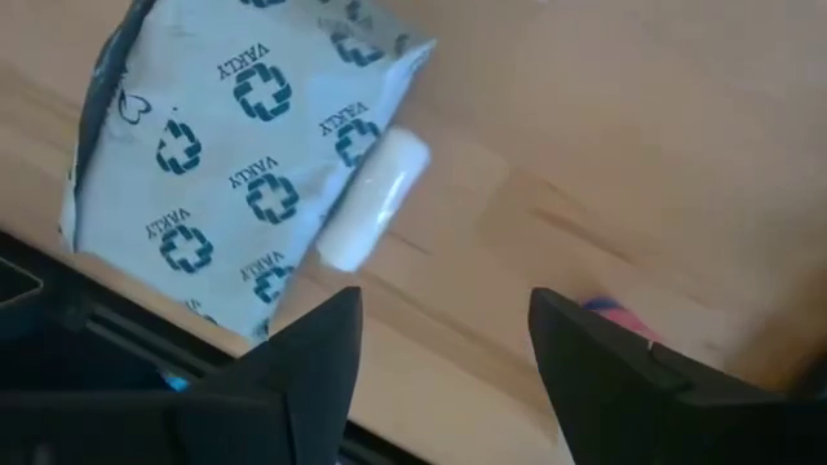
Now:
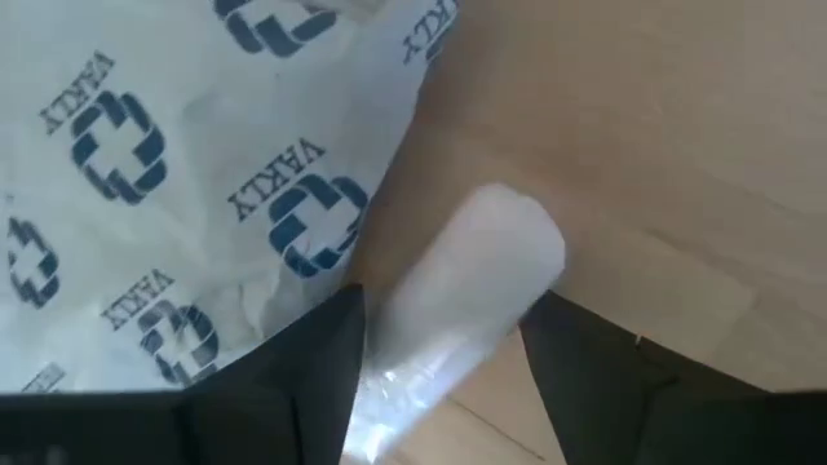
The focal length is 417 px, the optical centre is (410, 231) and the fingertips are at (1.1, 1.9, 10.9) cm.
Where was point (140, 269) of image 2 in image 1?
[259, 155]
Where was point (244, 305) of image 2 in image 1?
[318, 179]
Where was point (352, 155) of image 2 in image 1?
[377, 113]
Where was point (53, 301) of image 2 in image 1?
[193, 170]
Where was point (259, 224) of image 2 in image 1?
[332, 138]
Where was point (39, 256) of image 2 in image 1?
[187, 144]
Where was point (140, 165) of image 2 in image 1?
[274, 102]
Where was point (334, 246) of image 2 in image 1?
[362, 153]
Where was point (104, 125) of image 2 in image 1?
[257, 80]
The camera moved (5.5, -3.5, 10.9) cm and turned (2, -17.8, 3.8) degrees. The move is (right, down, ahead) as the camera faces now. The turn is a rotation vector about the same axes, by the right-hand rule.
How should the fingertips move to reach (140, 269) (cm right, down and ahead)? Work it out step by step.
Match in image 1: (259, 155)
Lens distortion: small
With the camera's turn undone = (259, 155) rotated by (-2, 17.8, -3.8) degrees = (391, 180)
Disparity in x = 391 − 140 = 251 px
Pixels from centre = 391 − 410 = -19 px
Depth = (focal length × move right − pixels from centre × move ahead) / disparity = (417 × 5.5 − (-19) × 10.9) / 251 = (2293.5 − (-207.1)) / 251 = 2500.6 / 251 = 10.0 cm
Right of the camera = (x − centre x) × depth / focal length = (140 − 410) × 10.0 / 417 = -6.5 cm
Down from the camera = (y − centre y) × depth / focal length = (269 − 231) × 10.0 / 417 = 0.9 cm
From the fingertips = (right, down, depth) − fingertips = (-6.5, 0.9, 10.0) − (1.1, 1.9, 10.9) = (-7.6, -1.0, -0.9) cm
Between the fingers? no
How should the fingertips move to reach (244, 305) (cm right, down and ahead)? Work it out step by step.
Match in image 1: (318, 179)
Lens distortion: small
With the camera's turn undone = (318, 179) rotated by (-2, 17.8, -3.8) degrees = (446, 197)
Disparity in x = 446 − 244 = 202 px
Pixels from centre = 446 − 410 = 36 px
Depth = (focal length × move right − pixels from centre × move ahead) / disparity = (417 × 5.5 − 36 × 10.9) / 202 = (2293.5 − 392.4) / 202 = 1901.1 / 202 = 9.4 cm
Right of the camera = (x − centre x) × depth / focal length = (244 − 410) × 9.4 / 417 = -3.7 cm
Down from the camera = (y − centre y) × depth / focal length = (305 − 231) × 9.4 / 417 = 1.7 cm
From the fingertips = (right, down, depth) − fingertips = (-3.7, 1.7, 9.4) − (1.1, 1.9, 10.9) = (-4.8, -0.2, -1.5) cm
Between the fingers? maybe
